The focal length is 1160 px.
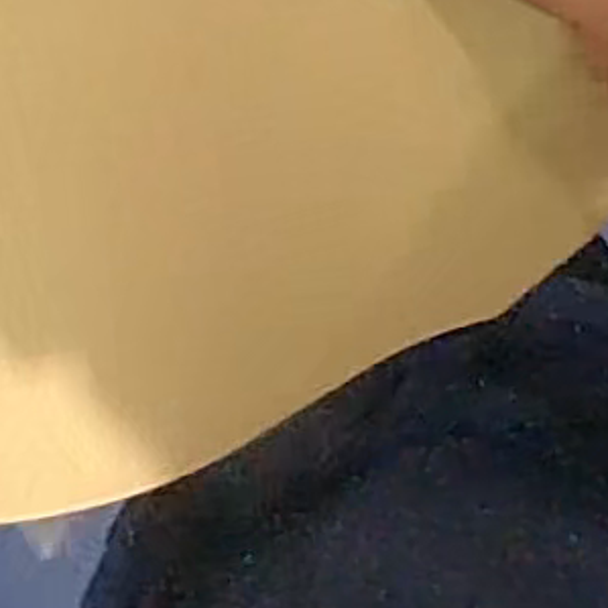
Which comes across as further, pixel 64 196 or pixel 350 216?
pixel 350 216

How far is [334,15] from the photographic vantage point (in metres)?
0.392

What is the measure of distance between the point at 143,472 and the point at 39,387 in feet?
0.159

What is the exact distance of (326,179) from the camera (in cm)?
41.2

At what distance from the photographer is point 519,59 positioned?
1.342ft

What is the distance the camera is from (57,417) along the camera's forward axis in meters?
0.388

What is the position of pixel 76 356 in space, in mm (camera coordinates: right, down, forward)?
(-76, 18, 385)

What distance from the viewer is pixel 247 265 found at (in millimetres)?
410

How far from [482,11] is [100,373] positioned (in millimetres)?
180

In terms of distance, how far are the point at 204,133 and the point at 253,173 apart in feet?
0.077

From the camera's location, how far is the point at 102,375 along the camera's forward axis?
15.38 inches

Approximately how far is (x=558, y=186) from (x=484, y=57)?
55 millimetres

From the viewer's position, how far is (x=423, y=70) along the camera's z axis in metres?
0.407

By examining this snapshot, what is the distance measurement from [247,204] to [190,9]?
2.76 inches

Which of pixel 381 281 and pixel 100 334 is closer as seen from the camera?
pixel 100 334

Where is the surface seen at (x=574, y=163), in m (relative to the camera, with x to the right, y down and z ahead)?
(0.097, -0.051, 0.425)

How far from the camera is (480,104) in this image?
1.361 feet

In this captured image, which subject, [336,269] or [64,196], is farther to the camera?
[336,269]

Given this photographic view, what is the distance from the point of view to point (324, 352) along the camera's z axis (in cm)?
42.8

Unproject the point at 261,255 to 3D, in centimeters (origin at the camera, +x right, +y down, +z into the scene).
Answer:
(-1.5, -1.7, 41.1)

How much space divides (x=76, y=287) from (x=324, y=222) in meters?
0.093
